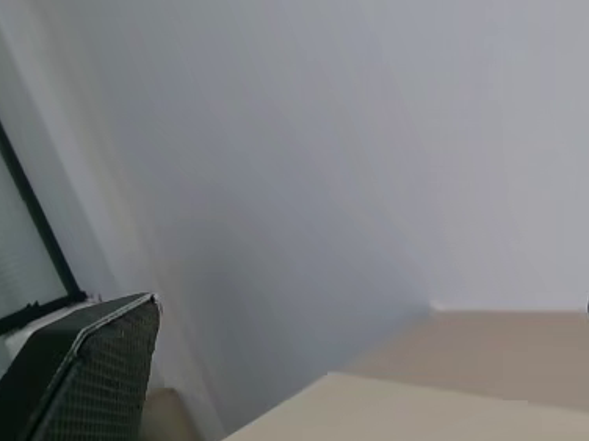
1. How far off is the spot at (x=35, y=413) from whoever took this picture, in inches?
Around 2.4 in
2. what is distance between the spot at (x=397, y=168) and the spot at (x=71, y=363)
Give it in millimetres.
Around 803 mm
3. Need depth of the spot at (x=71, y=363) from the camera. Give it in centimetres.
Around 6.9 cm
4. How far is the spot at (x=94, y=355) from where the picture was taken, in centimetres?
Around 7.4 cm
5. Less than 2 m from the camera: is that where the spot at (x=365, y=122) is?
Yes
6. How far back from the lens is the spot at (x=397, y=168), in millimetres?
Around 850 mm
